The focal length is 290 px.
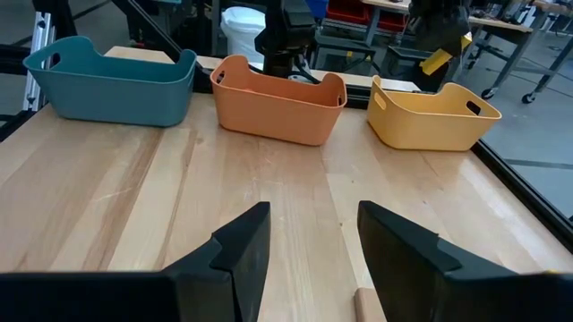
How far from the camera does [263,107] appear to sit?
41.0 centimetres

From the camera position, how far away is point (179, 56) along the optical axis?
1.621 ft

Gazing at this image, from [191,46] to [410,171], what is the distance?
8.465 feet

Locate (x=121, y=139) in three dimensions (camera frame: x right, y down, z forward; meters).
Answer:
(-0.232, -0.032, 0.400)

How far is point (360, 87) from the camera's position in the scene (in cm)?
64.4

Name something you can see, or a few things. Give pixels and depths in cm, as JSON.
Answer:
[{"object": "tan block", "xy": [367, 307], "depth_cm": 25.8}]

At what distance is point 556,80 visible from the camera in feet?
13.123

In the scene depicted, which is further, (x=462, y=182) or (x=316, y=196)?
(x=462, y=182)

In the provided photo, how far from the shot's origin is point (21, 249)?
259 mm

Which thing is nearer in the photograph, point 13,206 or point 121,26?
point 13,206

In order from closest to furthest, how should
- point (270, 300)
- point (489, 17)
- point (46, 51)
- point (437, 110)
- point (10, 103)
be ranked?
1. point (270, 300)
2. point (46, 51)
3. point (437, 110)
4. point (10, 103)
5. point (489, 17)

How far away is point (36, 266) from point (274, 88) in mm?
405

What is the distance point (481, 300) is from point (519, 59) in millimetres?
3956

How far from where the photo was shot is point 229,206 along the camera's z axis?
33.8cm

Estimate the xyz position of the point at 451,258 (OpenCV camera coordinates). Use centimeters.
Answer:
(3.6, 2.1, 6.4)

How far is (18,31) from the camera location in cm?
253.1

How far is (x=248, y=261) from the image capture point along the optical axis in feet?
0.238

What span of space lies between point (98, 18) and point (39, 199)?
3861mm
